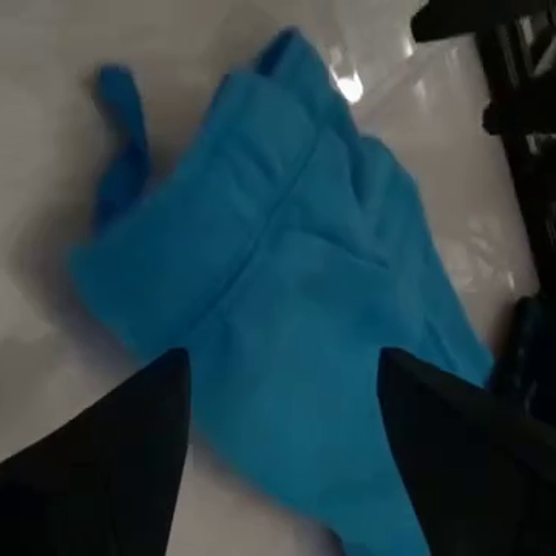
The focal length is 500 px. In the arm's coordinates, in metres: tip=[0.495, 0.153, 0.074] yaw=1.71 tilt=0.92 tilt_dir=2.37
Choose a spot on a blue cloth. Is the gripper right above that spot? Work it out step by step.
Blue cloth: pixel (289, 247)
Going straight down, the gripper lands at: (125, 369)
Gap right in the picture ≈ 0.066 m
Gap up in the picture ≈ 0.048 m
Picture right, in the arm's axes = (cos(yaw), sin(yaw)) = (cos(1.71), sin(1.71)) = (-0.139, 0.990)
Picture up, in the arm's axes = (-sin(yaw), cos(yaw)) = (-0.990, -0.139)
Move = gap right × picture right + gap up × picture up = 0.066 × (-0.139, 0.990) + 0.048 × (-0.990, -0.139) = (-0.057, 0.059) m
Target = tip + move = (0.495, 0.153) + (-0.057, 0.059) = (0.438, 0.212) m
Distance to move = √((-0.057)² + 0.059²) = 0.082 m
Lined up (within 0.02 m)? 0.082 ≥ 0.02, so no
